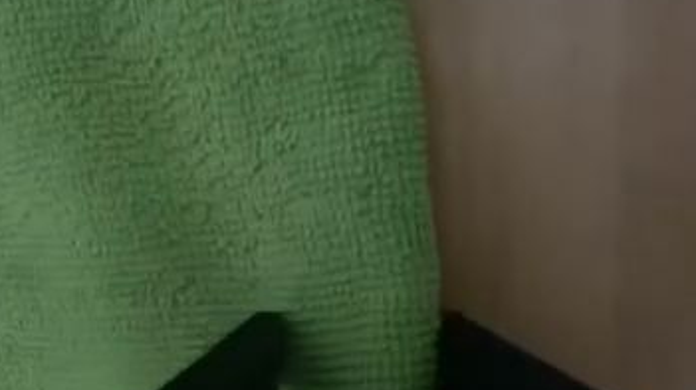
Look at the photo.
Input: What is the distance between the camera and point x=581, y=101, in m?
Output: About 0.102m from the camera.
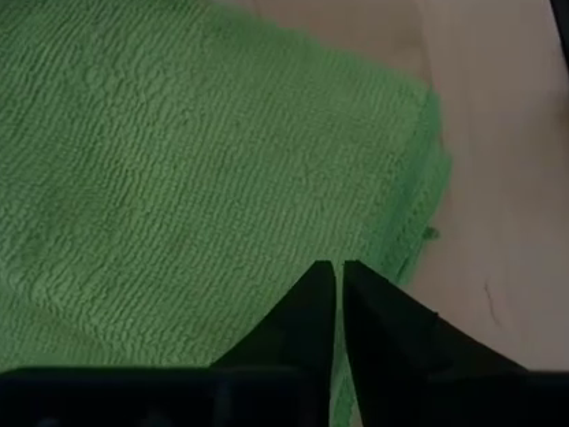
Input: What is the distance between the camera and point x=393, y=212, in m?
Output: About 0.148m from the camera.
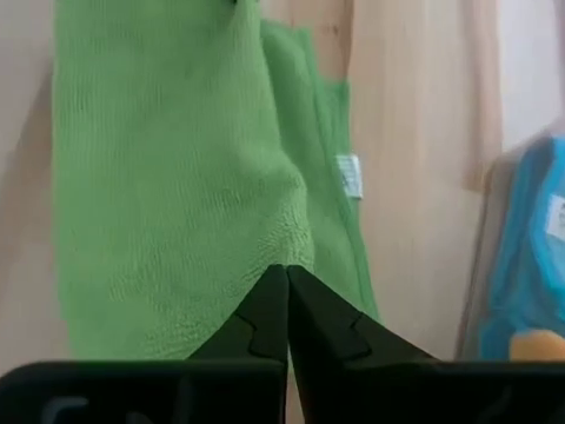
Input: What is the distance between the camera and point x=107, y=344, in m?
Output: About 0.116m from the camera.
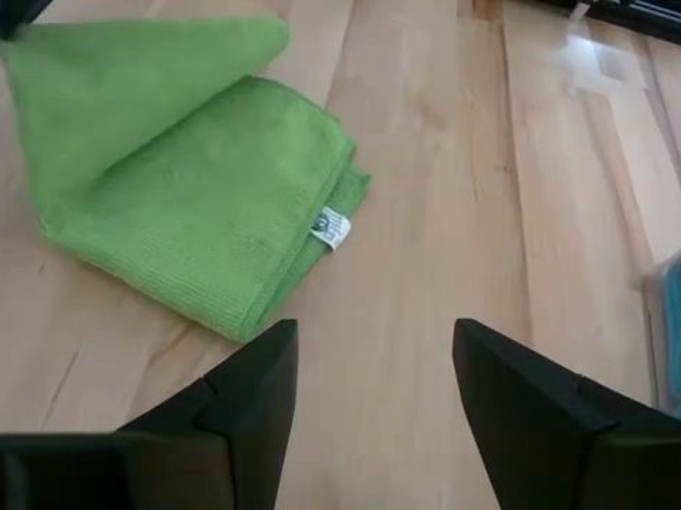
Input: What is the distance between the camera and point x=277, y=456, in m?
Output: About 0.083m from the camera.
